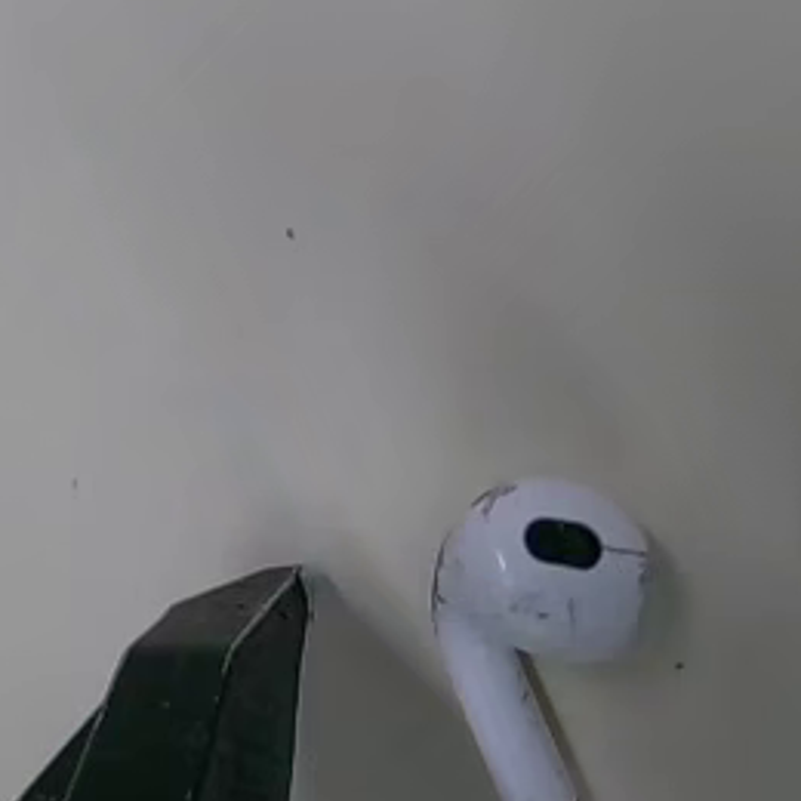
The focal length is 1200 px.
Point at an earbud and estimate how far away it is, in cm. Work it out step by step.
Location: (543, 568)
Endpoints: (482, 753), (575, 485)
Span in pixels = sqrt((575 - 482)^2 + (753 - 485)^2) = 284 px
Physical span: about 2.4 cm
Distance from the camera = focal length * physical span / span in pixels = 1200 * 2.4 / 284 = 10.1 cm
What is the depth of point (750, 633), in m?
0.103
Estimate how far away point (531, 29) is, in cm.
10.0
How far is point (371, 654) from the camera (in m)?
0.103
